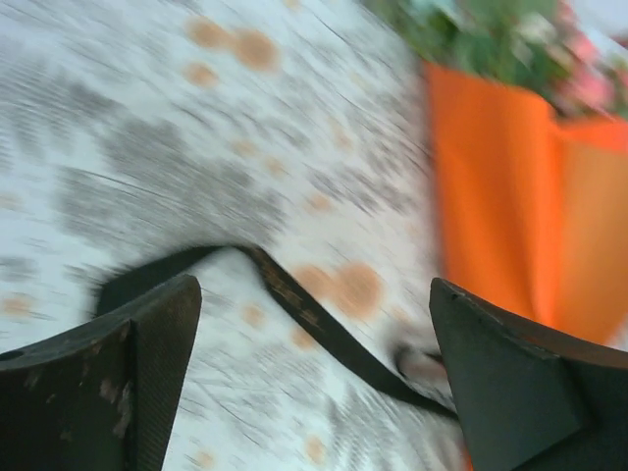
Measured from the camera, the farther of the spot at (31, 245) and the ribbon @ (324, 334) is the ribbon @ (324, 334).
The paper @ (491, 196) has a depth from the camera of 30.0cm.
From the camera's viewpoint, the farther of the spot at (173, 127) and the spot at (481, 389) is the spot at (173, 127).
From the lens, the spot at (32, 56) is about 26.3cm away.
The distance from the camera to the spot at (542, 165) is 26.4cm.
The depth of the spot at (418, 153) is 36.8cm.
Looking through the camera, the spot at (409, 443) is about 30.5cm away.
The actual distance between the spot at (542, 165) and the paper @ (491, 196) is close to 4.4cm.
